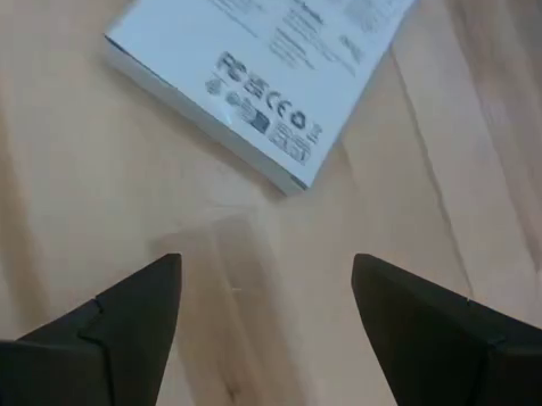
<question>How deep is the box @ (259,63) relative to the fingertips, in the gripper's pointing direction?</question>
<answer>About 4.5 centimetres, forward only.</answer>
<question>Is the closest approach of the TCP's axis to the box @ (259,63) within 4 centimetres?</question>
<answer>nope</answer>
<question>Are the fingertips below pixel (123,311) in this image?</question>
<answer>Nope.</answer>
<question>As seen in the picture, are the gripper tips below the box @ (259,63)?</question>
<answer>Yep.</answer>
